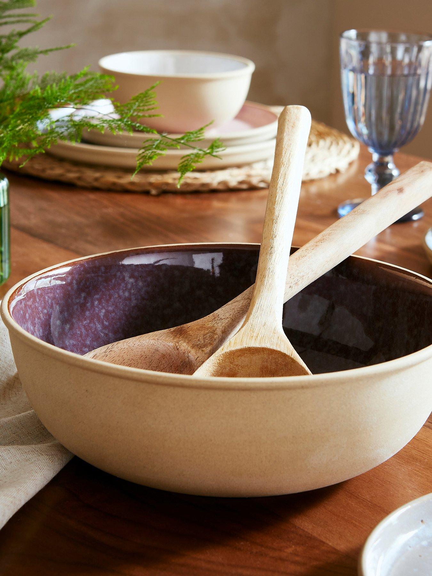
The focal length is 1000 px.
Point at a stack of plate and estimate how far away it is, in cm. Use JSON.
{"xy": [232, 133], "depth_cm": 111.0}
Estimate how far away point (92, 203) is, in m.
1.057
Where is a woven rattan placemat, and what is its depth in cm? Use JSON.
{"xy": [227, 178], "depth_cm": 108.3}
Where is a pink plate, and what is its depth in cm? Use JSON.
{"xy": [228, 131], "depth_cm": 119.7}
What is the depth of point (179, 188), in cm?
106.3
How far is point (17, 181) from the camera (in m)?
1.121
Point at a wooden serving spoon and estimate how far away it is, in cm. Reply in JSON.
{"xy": [271, 269], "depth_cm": 68.5}
